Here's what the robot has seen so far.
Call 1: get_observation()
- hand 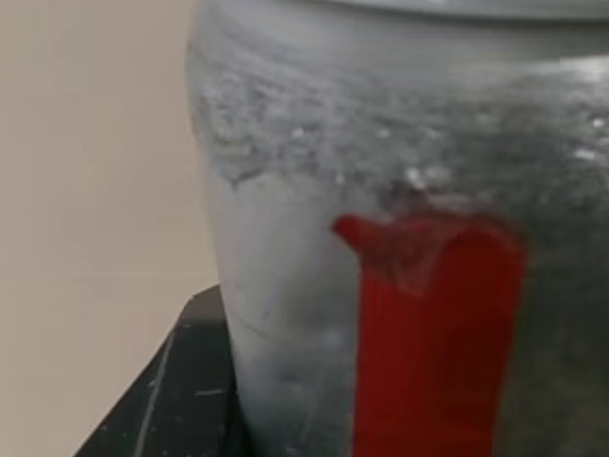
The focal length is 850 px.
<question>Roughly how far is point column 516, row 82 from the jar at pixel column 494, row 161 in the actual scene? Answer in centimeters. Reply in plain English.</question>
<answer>The vector from point column 516, row 82 to the jar at pixel column 494, row 161 has a length of 0.5 centimetres.</answer>
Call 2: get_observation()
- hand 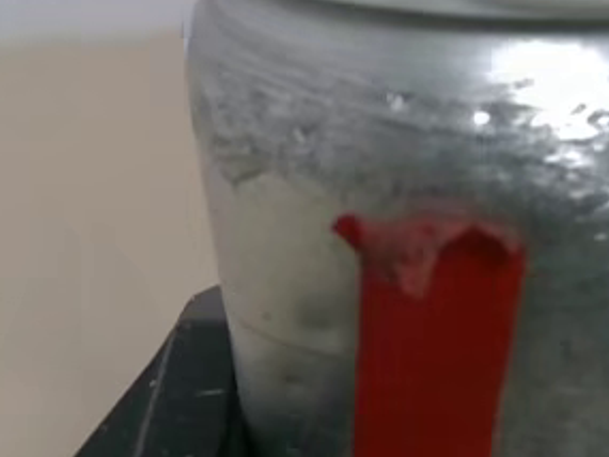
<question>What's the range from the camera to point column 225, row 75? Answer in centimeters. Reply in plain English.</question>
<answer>From the lens, point column 225, row 75 is about 6.1 centimetres away.</answer>
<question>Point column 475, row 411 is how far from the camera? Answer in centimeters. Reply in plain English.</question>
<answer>Point column 475, row 411 is at a depth of 5.7 centimetres.</answer>
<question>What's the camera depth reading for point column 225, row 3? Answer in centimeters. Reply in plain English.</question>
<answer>The picture puts point column 225, row 3 at a depth of 6.2 centimetres.</answer>
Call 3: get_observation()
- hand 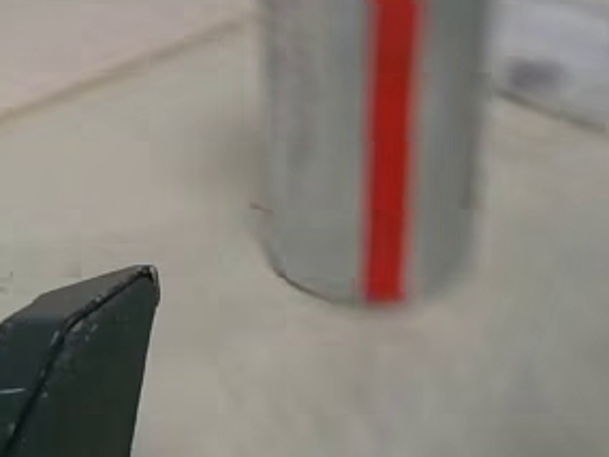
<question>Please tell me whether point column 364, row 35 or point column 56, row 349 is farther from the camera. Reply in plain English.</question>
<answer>In terms of distance to the camera, between point column 364, row 35 and point column 56, row 349 the larger belongs to point column 364, row 35.</answer>
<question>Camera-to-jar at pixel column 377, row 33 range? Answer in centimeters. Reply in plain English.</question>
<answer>The jar at pixel column 377, row 33 is at a depth of 16.9 centimetres.</answer>
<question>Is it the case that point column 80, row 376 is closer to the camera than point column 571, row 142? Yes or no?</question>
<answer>yes</answer>
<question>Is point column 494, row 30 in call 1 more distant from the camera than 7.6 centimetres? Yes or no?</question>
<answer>no</answer>
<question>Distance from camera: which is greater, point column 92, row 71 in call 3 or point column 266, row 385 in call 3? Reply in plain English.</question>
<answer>From the camera's viewpoint, the farther of point column 92, row 71 in call 3 and point column 266, row 385 in call 3 is point column 92, row 71 in call 3.</answer>
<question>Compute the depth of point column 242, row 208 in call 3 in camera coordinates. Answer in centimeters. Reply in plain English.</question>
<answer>The camera sees point column 242, row 208 in call 3 at a depth of 24.8 centimetres.</answer>
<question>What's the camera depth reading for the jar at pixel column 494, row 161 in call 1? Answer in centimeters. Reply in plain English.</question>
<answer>The jar at pixel column 494, row 161 in call 1 is at a depth of 5.3 centimetres.</answer>
